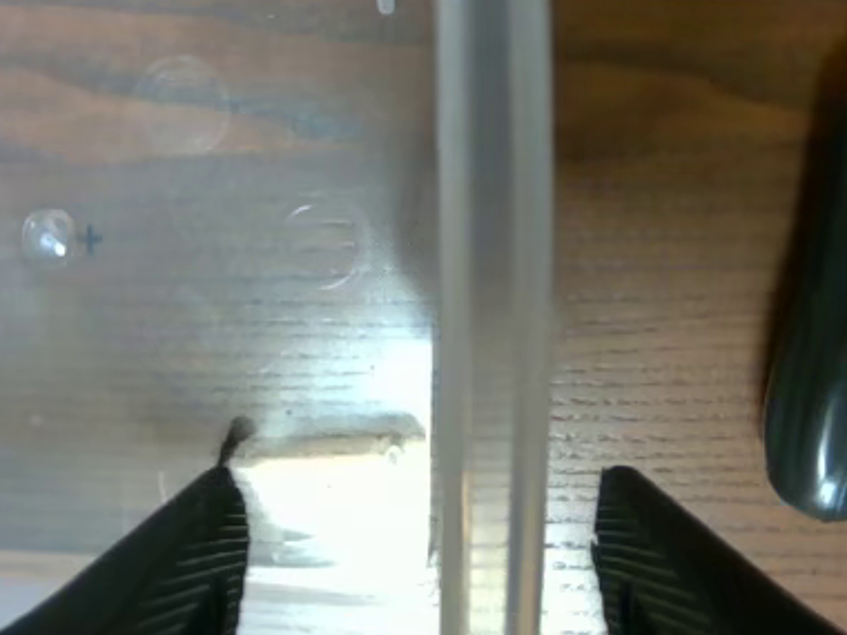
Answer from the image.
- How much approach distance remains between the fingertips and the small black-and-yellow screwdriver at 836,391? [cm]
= 3.5
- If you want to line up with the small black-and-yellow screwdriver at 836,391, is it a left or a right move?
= right
